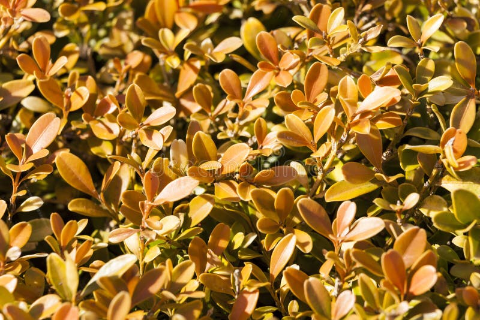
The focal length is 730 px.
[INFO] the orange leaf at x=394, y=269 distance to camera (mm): 256
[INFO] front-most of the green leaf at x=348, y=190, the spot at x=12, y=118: green leaf at x=348, y=190
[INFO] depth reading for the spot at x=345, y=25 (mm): 310
